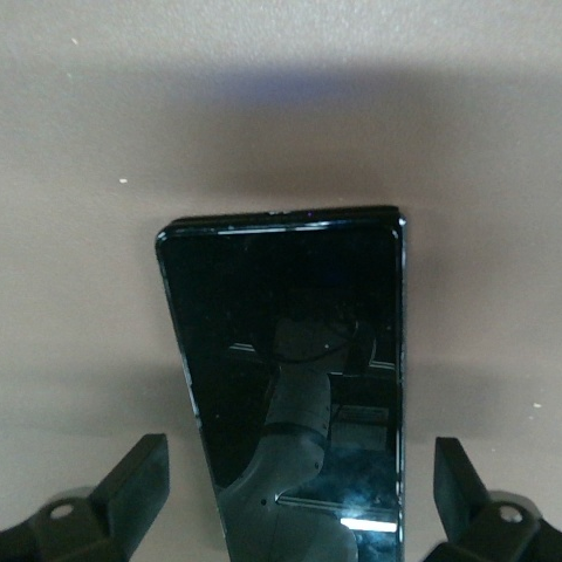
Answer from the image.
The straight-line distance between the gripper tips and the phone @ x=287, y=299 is 6.3 cm.
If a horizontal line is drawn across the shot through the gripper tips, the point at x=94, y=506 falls below it.
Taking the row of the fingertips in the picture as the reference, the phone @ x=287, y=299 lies above it.
